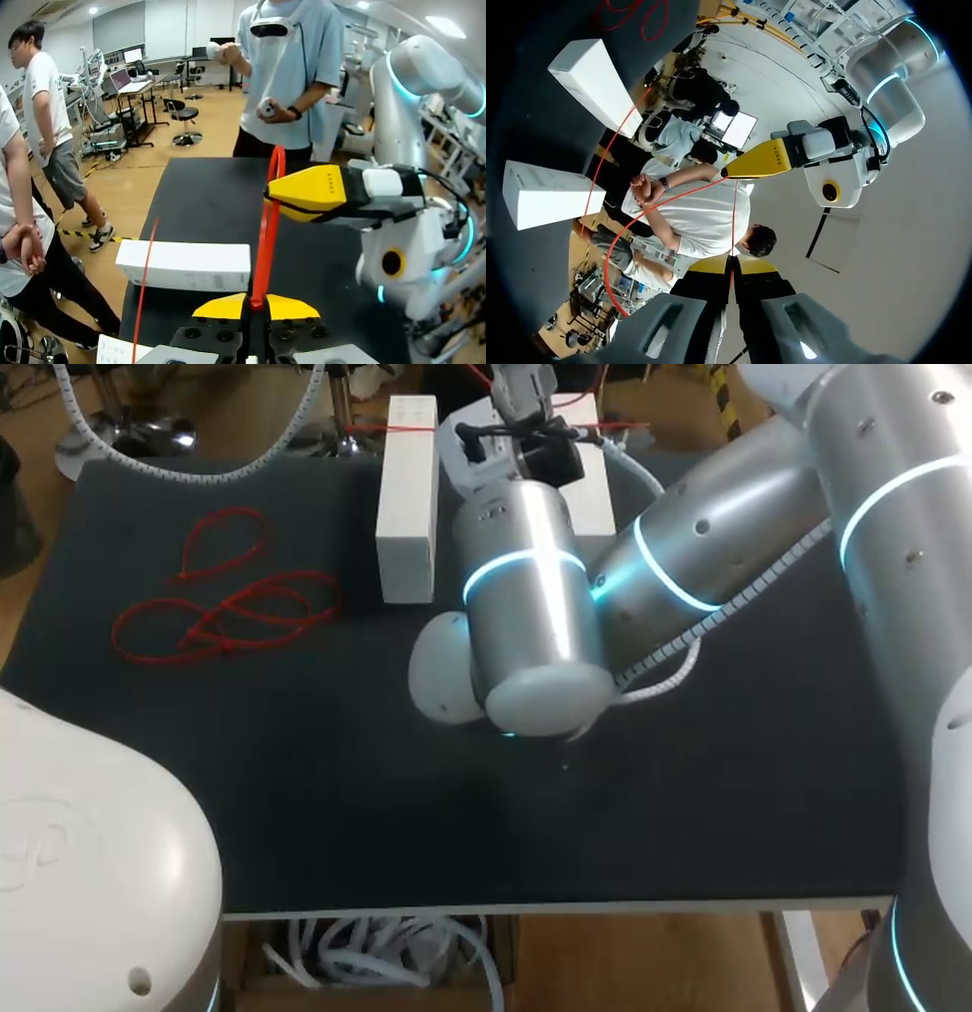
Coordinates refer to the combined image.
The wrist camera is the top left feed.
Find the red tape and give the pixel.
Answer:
(265, 243)

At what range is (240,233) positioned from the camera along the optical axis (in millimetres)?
559

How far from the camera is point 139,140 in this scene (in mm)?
2481

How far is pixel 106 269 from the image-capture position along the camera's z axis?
46.70 inches

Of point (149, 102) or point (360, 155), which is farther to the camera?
point (149, 102)

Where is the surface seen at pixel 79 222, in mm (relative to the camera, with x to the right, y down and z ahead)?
(-1502, 317, 1477)

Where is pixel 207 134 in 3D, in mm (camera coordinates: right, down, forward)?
(-468, -624, 2678)

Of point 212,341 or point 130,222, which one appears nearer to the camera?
point 212,341

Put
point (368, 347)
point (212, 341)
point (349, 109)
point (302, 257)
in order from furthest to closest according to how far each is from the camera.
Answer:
point (349, 109)
point (302, 257)
point (368, 347)
point (212, 341)

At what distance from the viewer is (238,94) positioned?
160.35 inches

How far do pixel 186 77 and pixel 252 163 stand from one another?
338.7cm

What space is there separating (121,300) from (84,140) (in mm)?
2445

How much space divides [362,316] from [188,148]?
2329mm

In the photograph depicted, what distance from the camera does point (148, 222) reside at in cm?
57.5

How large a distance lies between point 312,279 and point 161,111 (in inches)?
139.61

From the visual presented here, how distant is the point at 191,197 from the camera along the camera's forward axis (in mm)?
660

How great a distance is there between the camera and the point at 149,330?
0.341m

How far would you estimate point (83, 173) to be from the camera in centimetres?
202.1
